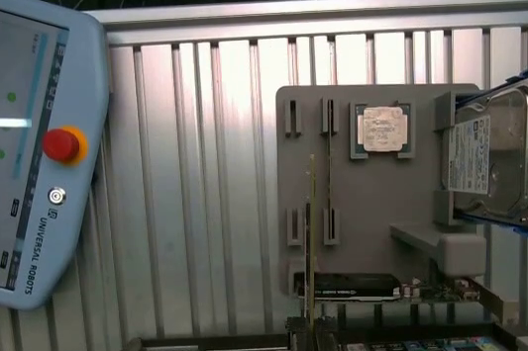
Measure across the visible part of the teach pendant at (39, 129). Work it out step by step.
Actual size ≈ 29.3 cm
Edges: (39, 0), (39, 306)
Apparent size = 306 − 0 = 306 px
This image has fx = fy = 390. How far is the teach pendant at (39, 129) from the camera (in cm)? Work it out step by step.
Distance = focal length × actual size / apparent size = 390 × 29.3 / 306 = 37.3 cm
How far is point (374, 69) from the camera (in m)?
0.400
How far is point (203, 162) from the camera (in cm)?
40.8
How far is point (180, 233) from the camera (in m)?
0.414
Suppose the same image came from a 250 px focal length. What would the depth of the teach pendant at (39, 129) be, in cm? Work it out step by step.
Distance = focal length × actual size / apparent size = 250 × 29.3 / 306 = 23.9 cm
